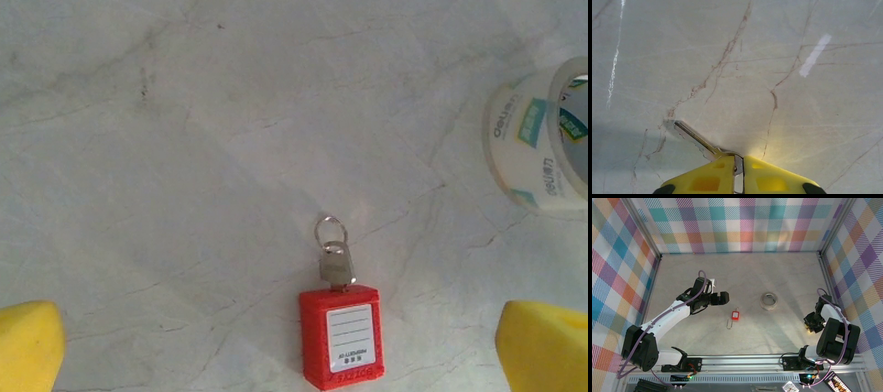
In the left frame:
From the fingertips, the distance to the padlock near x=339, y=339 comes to 13.8 cm.
